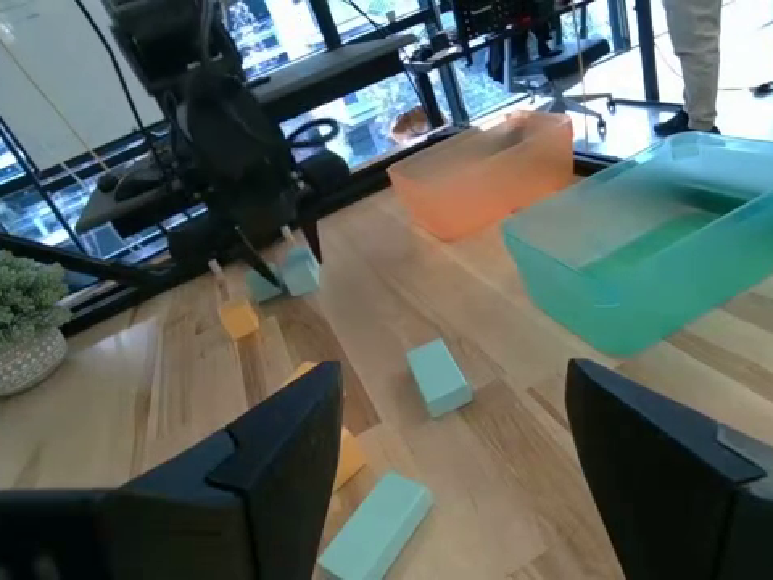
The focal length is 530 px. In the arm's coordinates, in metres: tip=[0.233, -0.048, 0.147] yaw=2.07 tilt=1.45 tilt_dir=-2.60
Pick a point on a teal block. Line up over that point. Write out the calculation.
Teal block: pixel (363, 550)
Going straight down, the gripper lands: below the image
Gap right in the image ≈ -0.087 m
Gap up in the image ≈ 0.082 m
Image right, in the arm's axes = (cos(yaw), sin(yaw)) = (cos(2.07), sin(2.07)) = (-0.479, 0.878)
Image up, in the arm's axes = (-sin(yaw), cos(yaw)) = (-0.878, -0.479)
Move = gap right · image right + gap up · image up = -0.087 · (-0.479, 0.878) + 0.082 · (-0.878, -0.479) = (-0.030, -0.116) m
Target = tip + move = (0.233, -0.048) + (-0.030, -0.116) = (0.203, -0.164) m
Distance to move = √((-0.030)² + (-0.116)²) = 0.120 m
Lined up already (within 0.02 m)? 0.120 ≥ 0.02, so no
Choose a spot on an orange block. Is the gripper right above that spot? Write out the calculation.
Orange block: pixel (353, 458)
Going straight down, the gripper lands: below the image
Gap right in the image ≈ -0.099 m
Gap up in the image ≈ 0.149 m
Image right, in the arm's axes = (cos(yaw), sin(yaw)) = (cos(2.07), sin(2.07)) = (-0.479, 0.878)
Image up, in the arm's axes = (-sin(yaw), cos(yaw)) = (-0.878, -0.479)
Move = gap right · image right + gap up · image up = -0.099 · (-0.479, 0.878) + 0.149 · (-0.878, -0.479) = (-0.083, -0.158) m
Target = tip + move = (0.233, -0.048) + (-0.083, -0.158) = (0.150, -0.206) m
Distance to move = √((-0.083)² + (-0.158)²) = 0.178 m
Lined up (within 0.02 m)? 0.178 ≥ 0.02, so no
